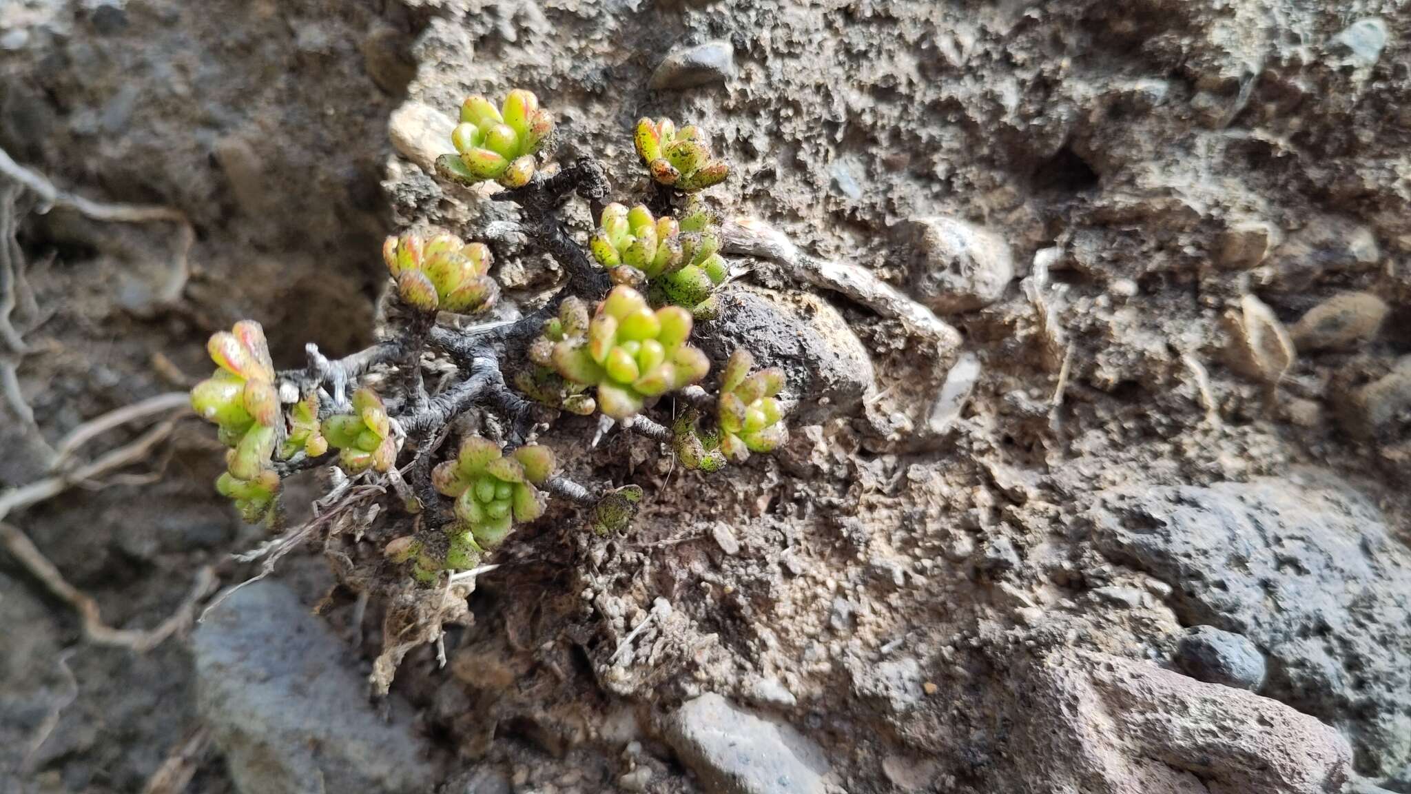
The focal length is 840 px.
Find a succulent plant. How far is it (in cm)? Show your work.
Location: (476, 364)
Edge pixels: (239, 504), (721, 238)
Size in pixels = √((721 - 239)² + (504 - 238)²) = 551 px
Physical size ≈ 7.7 cm
Distance = focal length · physical size / size in pixels = 840 · 7.7 / 551 = 11.7 cm
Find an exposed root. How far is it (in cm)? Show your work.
Location: (834, 277)
Edge pixels: (724, 226), (958, 336)
Size in pixels = √((958 - 724)² + (336 - 226)²) = 259 px
Physical size ≈ 4.7 cm
Distance = focal length · physical size / size in pixels = 840 · 4.7 / 259 = 15.2 cm
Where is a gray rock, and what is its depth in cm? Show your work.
Location: (295, 702)
Edge pixels: (208, 620), (425, 790)
Size in pixels = √((425 - 208)² + (790 - 620)²) = 276 px
Physical size ≈ 5.2 cm
Distance = focal length · physical size / size in pixels = 840 · 5.2 / 276 = 15.8 cm
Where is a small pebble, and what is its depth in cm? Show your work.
Location: (1219, 657)
Edge pixels: (1177, 644), (1263, 671)
Size in pixels = √((1263 - 1177)² + (671 - 644)²) = 90 px
Physical size ≈ 1.3 cm
Distance = focal length · physical size / size in pixels = 840 · 1.3 / 90 = 12.1 cm
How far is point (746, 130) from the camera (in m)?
0.157
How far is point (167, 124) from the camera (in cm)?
18.5
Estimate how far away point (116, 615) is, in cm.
20.2
